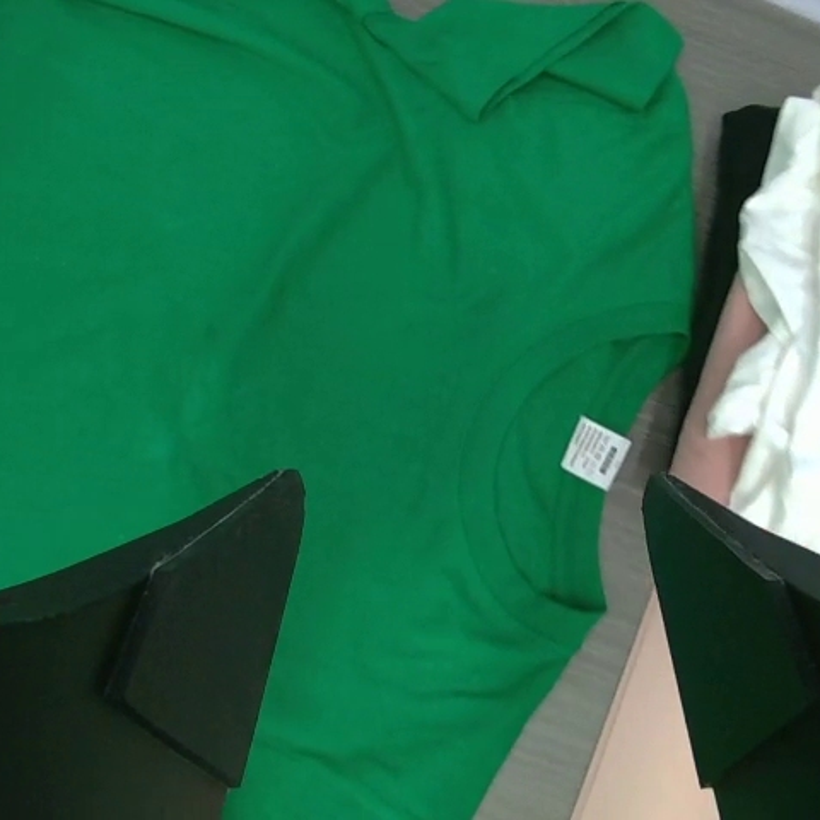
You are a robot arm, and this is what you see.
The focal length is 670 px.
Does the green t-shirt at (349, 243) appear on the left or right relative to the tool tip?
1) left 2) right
1) left
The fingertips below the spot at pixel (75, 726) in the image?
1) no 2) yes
1) no
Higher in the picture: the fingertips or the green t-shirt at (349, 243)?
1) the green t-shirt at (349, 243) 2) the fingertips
1) the green t-shirt at (349, 243)
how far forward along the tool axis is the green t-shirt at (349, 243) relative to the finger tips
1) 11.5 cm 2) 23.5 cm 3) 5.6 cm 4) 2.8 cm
2) 23.5 cm
